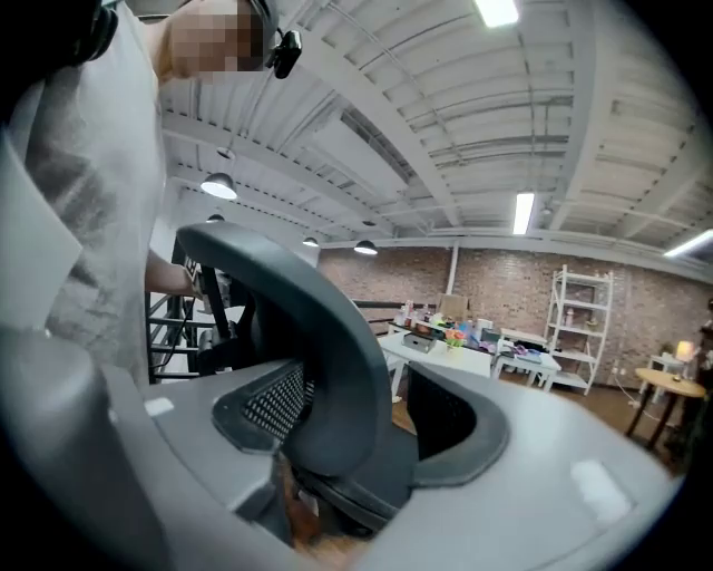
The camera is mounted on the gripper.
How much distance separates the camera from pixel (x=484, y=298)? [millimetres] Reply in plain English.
Looking through the camera, pixel (x=484, y=298) is about 3094 millimetres away.

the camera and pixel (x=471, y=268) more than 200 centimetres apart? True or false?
true

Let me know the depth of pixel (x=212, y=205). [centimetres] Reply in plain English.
The camera sees pixel (x=212, y=205) at a depth of 416.5 centimetres.

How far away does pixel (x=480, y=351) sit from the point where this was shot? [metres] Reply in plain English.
Pixel (x=480, y=351) is at a depth of 1.266 metres.

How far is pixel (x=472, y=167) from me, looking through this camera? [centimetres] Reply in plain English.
The distance from the camera to pixel (x=472, y=167) is 184.3 centimetres.

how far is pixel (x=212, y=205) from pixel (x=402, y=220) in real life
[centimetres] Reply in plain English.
Taking depth into account, pixel (x=402, y=220) and pixel (x=212, y=205) are 596.5 centimetres apart.

